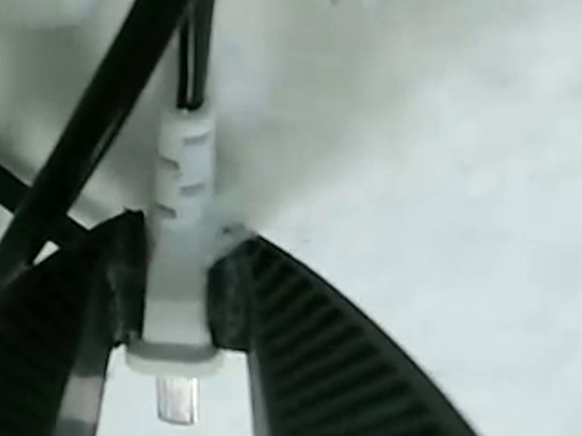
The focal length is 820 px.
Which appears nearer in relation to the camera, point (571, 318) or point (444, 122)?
point (444, 122)

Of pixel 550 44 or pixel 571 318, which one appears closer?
pixel 550 44

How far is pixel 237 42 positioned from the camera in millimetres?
101

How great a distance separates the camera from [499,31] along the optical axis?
0.096 metres

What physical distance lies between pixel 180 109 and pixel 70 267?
0.093 ft

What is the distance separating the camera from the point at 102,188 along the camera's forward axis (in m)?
0.123

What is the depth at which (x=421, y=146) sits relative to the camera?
109mm

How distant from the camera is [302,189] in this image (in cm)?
11.7

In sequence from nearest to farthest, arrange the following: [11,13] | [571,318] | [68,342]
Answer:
1. [11,13]
2. [68,342]
3. [571,318]

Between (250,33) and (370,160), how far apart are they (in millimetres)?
25

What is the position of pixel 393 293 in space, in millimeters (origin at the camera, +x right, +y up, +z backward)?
(16, -12, -131)

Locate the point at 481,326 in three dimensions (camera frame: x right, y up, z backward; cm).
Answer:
(2.9, -1.7, -13.3)

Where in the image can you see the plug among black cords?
(184, 182)

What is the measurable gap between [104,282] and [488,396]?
0.070 m

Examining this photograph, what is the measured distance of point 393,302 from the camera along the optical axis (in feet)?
0.435

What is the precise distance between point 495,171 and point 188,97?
1.64 inches

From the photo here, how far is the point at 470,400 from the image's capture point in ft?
0.485

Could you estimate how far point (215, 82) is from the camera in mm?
106
